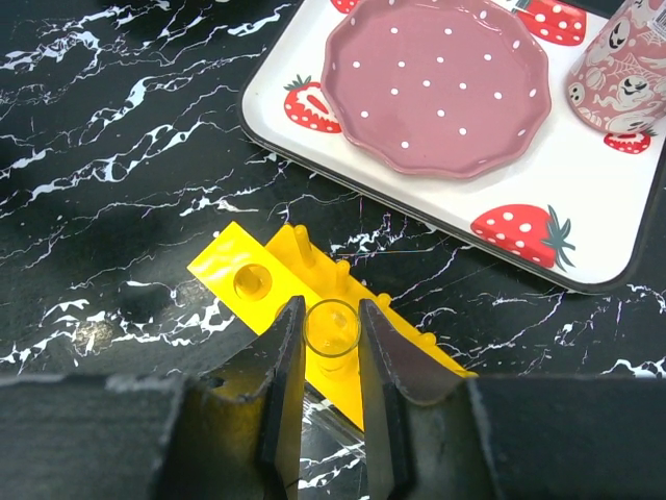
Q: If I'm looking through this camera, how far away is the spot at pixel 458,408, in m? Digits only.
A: 0.040
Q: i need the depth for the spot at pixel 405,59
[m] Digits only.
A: 0.363
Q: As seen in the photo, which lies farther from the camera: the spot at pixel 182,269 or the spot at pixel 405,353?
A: spot at pixel 182,269
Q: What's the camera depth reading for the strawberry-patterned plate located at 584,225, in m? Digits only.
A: 0.333
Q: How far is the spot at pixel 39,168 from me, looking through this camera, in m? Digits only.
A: 0.347
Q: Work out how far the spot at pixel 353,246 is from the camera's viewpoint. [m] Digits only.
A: 0.331
